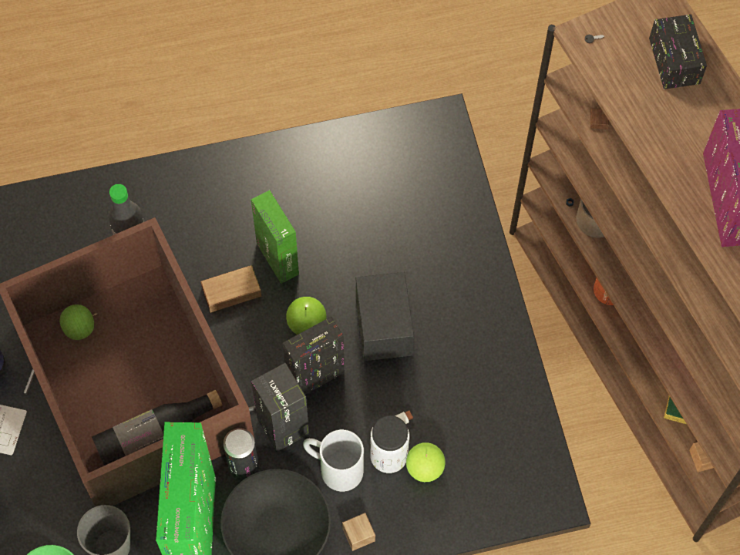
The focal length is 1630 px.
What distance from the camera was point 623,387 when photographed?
12.411ft

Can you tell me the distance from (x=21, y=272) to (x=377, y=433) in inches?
30.04

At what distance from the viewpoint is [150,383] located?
9.638 feet

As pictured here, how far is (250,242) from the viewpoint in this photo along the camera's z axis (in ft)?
10.039

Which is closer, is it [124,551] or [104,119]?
[124,551]

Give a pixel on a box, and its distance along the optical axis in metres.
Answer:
(186, 492), 2.549 metres

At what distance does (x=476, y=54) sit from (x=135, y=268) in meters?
1.481

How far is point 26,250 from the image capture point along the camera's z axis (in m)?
3.050

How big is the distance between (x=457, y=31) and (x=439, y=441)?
1601 mm

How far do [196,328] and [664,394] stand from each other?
1193 mm

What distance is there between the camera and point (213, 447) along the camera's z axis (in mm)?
2830

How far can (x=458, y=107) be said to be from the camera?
318.5cm

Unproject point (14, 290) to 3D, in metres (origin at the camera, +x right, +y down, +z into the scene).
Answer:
(-0.624, 0.022, 2.852)

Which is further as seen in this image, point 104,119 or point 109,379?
point 104,119

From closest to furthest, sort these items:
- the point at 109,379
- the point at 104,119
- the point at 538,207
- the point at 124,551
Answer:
the point at 124,551 → the point at 109,379 → the point at 538,207 → the point at 104,119

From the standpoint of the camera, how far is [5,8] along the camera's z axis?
4222 mm

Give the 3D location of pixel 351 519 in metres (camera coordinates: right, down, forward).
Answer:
(-0.032, 0.416, 2.793)

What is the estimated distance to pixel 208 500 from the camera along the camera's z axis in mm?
2742
